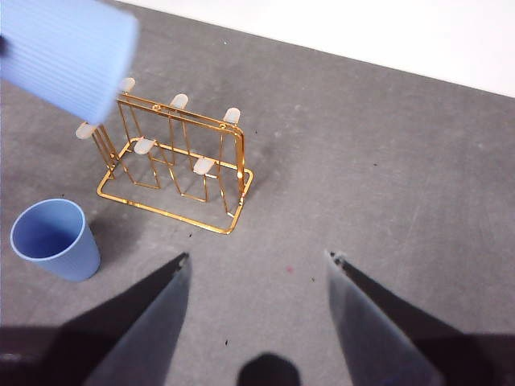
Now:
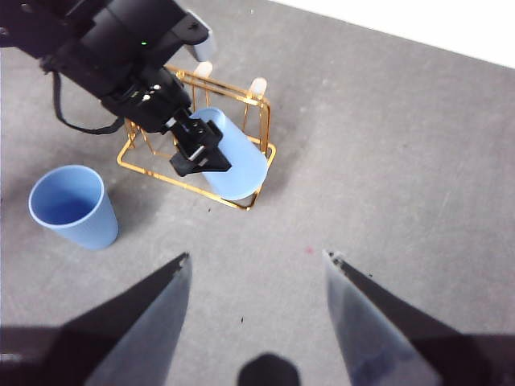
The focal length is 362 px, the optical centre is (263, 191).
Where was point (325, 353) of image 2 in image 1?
[309, 370]
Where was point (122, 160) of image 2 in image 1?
[102, 191]
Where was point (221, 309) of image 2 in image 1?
[205, 333]
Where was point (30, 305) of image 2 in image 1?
hidden
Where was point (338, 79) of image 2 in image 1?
[309, 104]
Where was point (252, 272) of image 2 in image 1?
[234, 294]
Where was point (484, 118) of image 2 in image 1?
[447, 135]
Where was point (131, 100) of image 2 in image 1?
moved
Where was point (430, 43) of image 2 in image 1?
[393, 67]
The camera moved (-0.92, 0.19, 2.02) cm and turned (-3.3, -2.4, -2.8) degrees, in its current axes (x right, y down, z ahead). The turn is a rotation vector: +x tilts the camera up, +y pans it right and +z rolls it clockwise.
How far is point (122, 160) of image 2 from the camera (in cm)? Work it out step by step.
Same point in image 1: (102, 191)
Lens distortion: small
With the camera's turn undone = (102, 191) rotated by (3.3, 2.4, 2.8) degrees = (120, 163)
Parallax in y = 163 - 160 = 3 px, too small to triangulate
Depth by eye ≈ 56.8 cm
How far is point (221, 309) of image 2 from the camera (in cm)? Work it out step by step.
Same point in image 1: (205, 333)
Lens distortion: small
With the camera's turn undone = (205, 333) rotated by (3.3, 2.4, 2.8) degrees = (215, 306)
Parallax in x = 215 - 221 = -6 px, too small to triangulate
Depth by eye ≈ 46.8 cm
